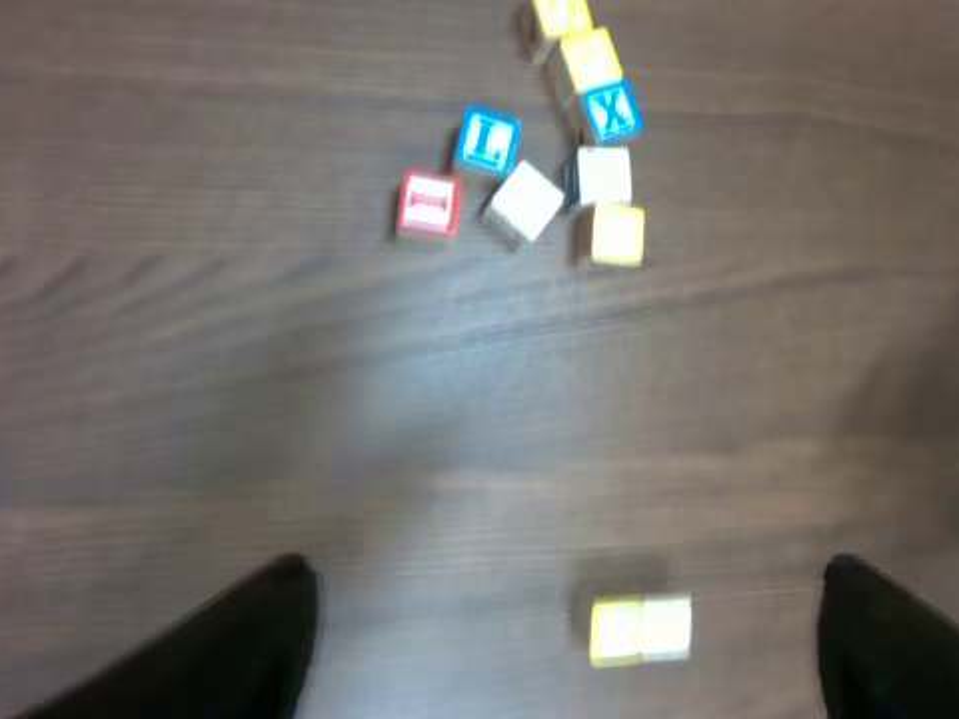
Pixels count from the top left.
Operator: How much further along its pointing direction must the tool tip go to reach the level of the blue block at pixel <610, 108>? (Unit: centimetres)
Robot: 31.5
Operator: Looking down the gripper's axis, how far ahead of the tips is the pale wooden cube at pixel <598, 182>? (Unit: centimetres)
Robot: 29.5
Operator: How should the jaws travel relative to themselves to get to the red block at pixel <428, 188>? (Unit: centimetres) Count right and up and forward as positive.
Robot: (-6.7, 0.5, 26.7)
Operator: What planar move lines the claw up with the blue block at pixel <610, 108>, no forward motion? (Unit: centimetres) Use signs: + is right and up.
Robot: (2.9, 3.9)
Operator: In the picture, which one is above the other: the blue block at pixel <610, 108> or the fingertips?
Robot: the blue block at pixel <610, 108>
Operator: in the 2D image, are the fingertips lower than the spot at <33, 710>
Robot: no
